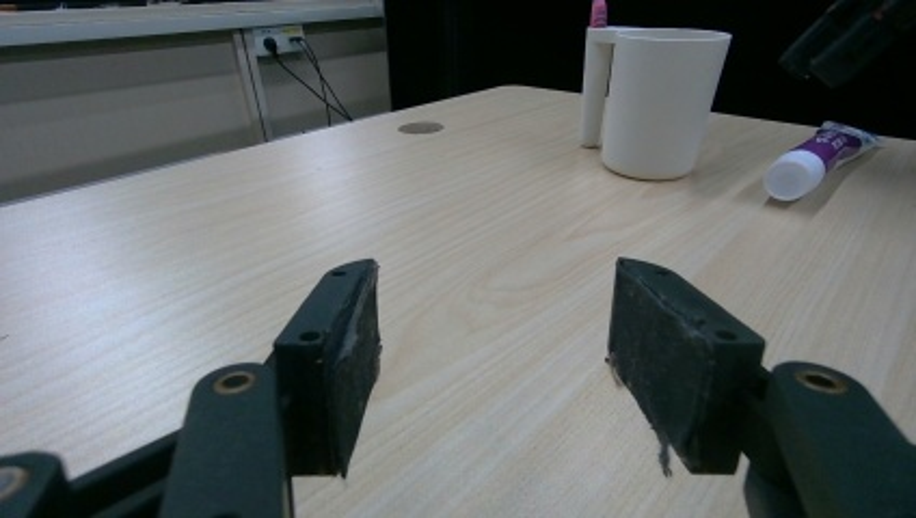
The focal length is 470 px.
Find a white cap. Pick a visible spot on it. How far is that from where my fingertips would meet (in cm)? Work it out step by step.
Where the fingertips would meet: at (497, 290), depth ~ 11.4 cm
White cap: at (796, 171), depth ~ 28.9 cm
Forward = object depth - fingertip depth = 28.9 - 11.4 = 17.5 cm
Right of the fingertips ~ 20.0 cm
Down from the fingertips ~ -6.2 cm
Straight-line distance = sqrt(forward**2 + right**2 + down**2) = sqrt(17.5**2 + 20.0**2 + (-6.2)**2) = 27.3 cm
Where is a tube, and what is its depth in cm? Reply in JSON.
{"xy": [841, 143], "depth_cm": 32.5}
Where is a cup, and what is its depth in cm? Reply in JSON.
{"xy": [653, 67], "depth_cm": 30.5}
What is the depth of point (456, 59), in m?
1.386
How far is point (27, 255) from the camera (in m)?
0.271
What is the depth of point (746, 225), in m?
0.285
